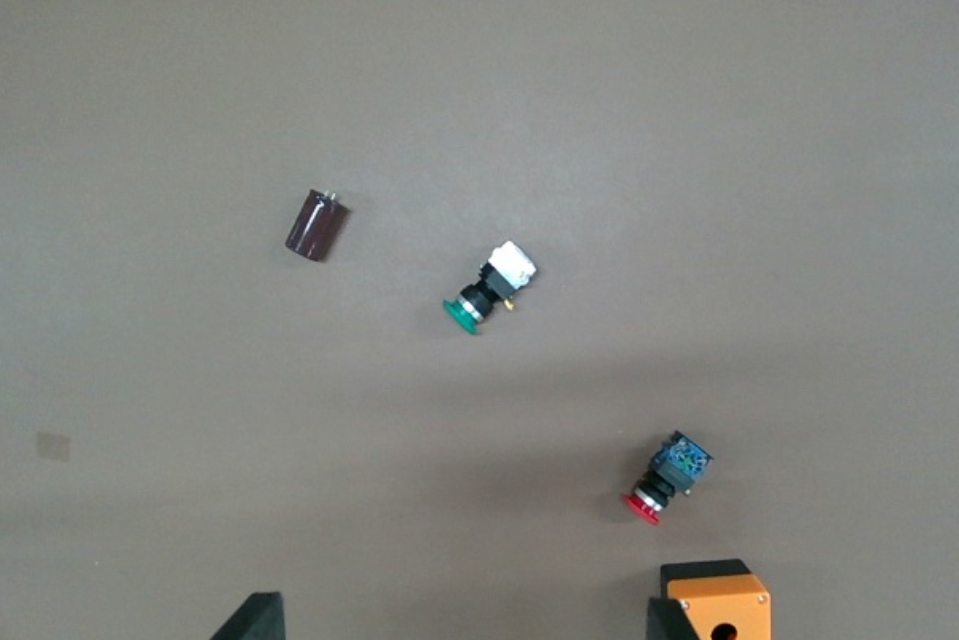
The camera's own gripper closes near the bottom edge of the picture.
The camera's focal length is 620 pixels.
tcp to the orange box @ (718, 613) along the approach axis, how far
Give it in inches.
approx. 12.7 inches

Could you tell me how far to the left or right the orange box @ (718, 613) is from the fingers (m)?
right: 0.184 metres

